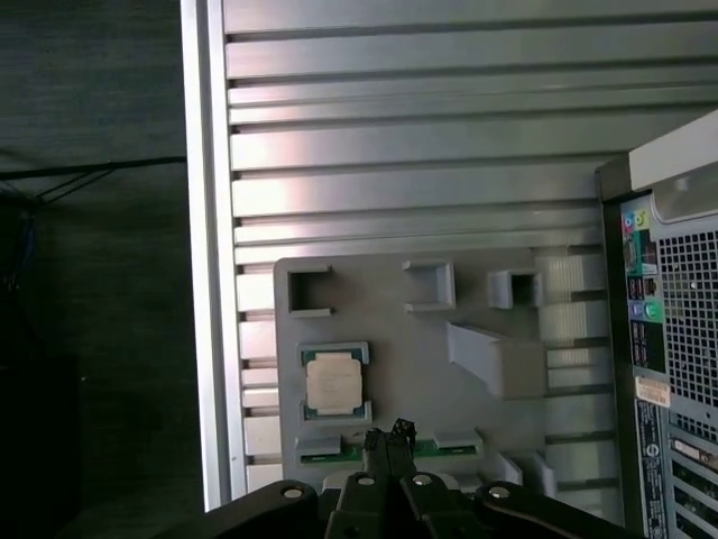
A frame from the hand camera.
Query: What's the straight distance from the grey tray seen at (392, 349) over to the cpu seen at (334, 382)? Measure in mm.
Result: ~54 millimeters
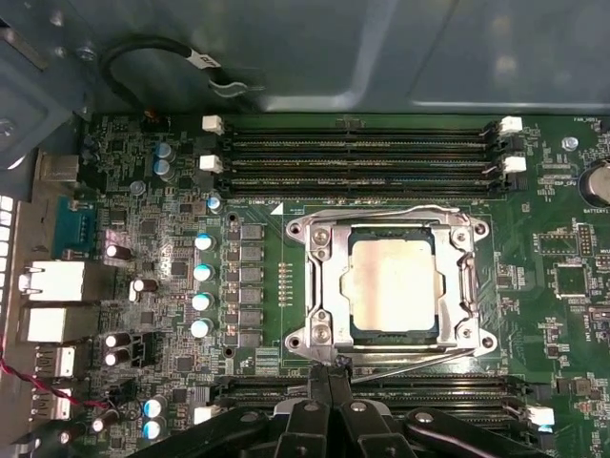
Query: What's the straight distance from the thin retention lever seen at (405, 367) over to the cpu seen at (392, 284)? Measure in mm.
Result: ~41 millimeters
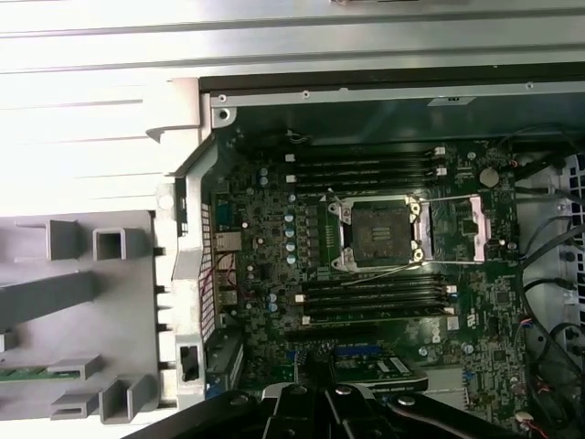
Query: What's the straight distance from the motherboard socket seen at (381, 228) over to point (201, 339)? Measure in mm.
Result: ~218 millimeters
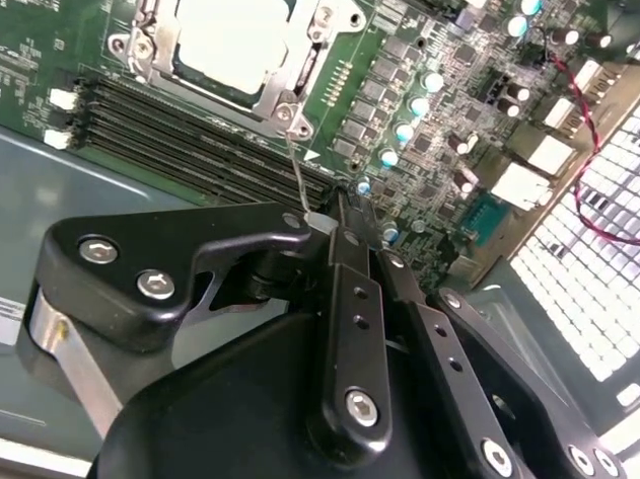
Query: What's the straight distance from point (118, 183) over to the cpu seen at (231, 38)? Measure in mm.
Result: ~96 millimeters
